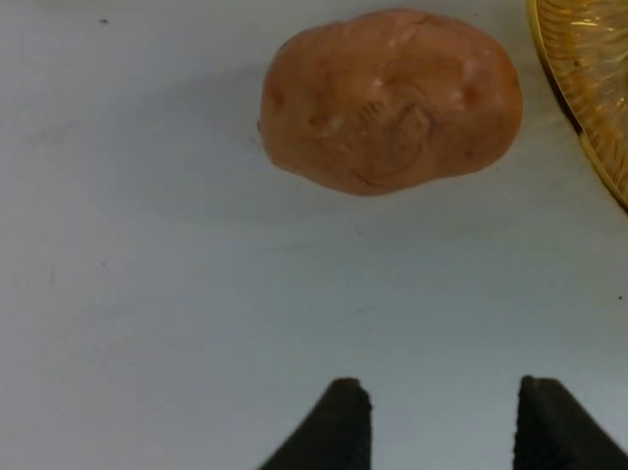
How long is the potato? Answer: 91 mm
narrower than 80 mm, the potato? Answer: yes
